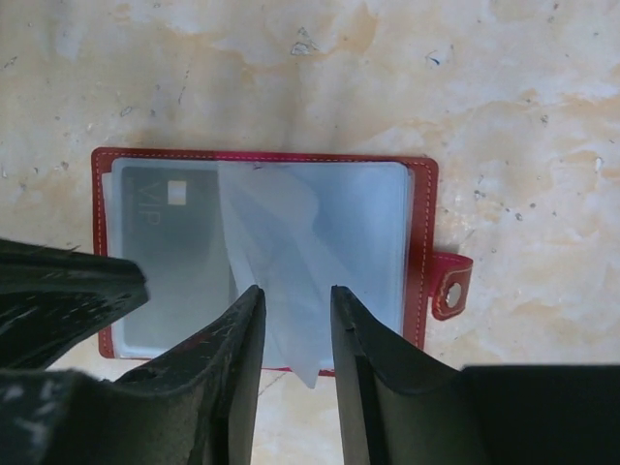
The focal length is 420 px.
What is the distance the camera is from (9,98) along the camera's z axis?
0.655ft

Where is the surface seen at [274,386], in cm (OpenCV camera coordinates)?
(-1.8, 7.6, 20.8)

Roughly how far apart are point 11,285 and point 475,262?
174mm

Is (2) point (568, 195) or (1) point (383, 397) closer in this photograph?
(1) point (383, 397)

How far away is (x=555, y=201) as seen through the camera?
183mm

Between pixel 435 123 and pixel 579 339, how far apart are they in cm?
11.9

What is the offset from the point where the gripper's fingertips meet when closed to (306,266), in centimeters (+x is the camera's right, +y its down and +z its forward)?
(0.2, -0.6, 4.0)

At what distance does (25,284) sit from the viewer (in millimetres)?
113

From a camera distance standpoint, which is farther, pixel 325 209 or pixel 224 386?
pixel 325 209

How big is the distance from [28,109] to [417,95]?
183 mm

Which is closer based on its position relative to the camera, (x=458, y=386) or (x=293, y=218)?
(x=458, y=386)

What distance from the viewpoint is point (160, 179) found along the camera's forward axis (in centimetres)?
18.8

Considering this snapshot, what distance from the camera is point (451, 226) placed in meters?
0.189

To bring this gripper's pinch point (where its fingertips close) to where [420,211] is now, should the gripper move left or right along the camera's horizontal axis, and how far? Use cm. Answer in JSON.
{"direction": "right", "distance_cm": 5.2}

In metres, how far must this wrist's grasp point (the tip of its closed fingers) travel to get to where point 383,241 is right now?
0.052

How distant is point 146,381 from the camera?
0.069m

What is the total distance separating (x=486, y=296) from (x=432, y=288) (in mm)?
27

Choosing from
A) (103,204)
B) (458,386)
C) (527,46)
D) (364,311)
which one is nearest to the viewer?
(458,386)

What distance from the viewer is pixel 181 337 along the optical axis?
19.8cm

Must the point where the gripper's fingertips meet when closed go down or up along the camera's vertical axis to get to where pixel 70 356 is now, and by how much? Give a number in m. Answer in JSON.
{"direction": "down", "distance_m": 0.044}

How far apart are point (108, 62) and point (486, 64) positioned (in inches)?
6.67

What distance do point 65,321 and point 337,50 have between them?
149mm

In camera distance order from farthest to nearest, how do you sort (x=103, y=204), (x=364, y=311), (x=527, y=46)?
(x=103, y=204) > (x=527, y=46) > (x=364, y=311)

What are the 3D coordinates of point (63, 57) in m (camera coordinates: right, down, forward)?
(-0.115, -0.082, 0.195)

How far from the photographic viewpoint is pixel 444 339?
0.645ft

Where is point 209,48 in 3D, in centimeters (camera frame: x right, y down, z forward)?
(-4.5, -8.2, 18.8)

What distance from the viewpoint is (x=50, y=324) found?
126mm
